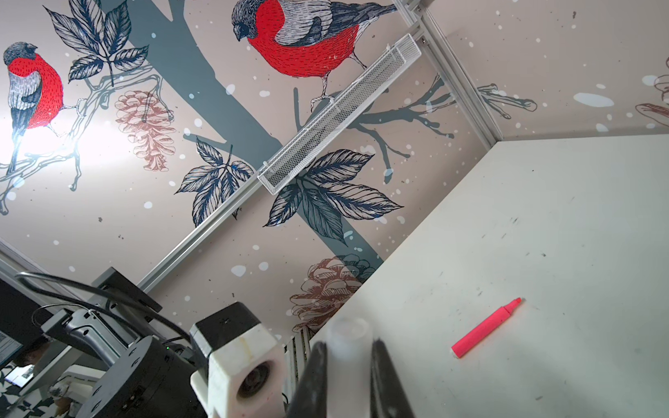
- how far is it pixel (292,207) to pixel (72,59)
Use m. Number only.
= 0.53
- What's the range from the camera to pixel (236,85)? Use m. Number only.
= 0.65
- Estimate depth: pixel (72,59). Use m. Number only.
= 0.58
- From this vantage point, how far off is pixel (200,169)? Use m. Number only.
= 0.66
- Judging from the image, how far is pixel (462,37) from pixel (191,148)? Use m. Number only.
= 0.69
